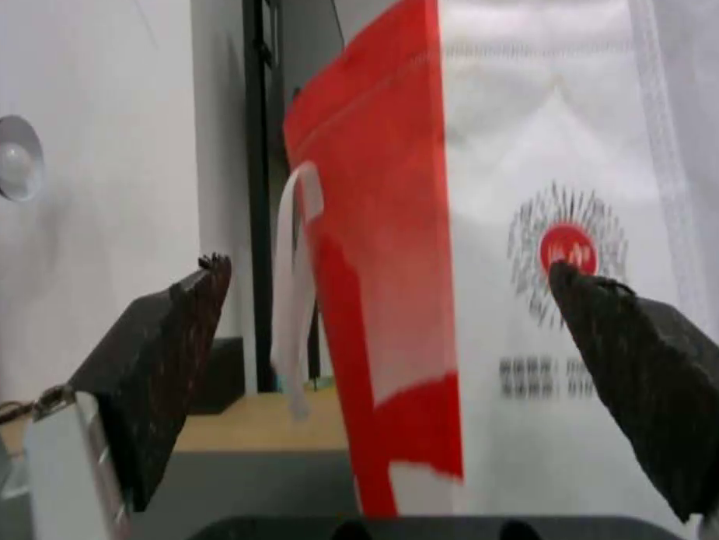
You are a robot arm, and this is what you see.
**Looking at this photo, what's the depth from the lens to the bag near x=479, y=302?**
15.4 cm

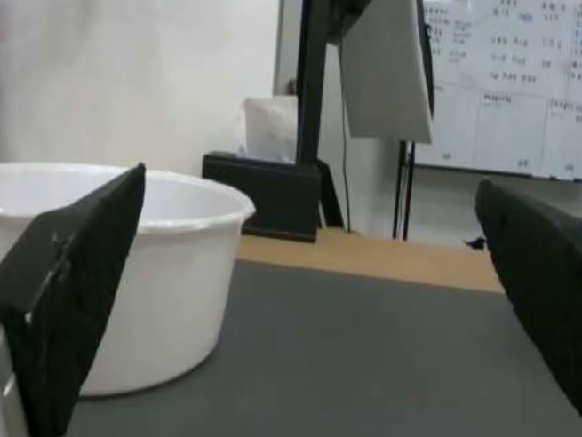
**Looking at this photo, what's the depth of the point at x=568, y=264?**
9.4 cm

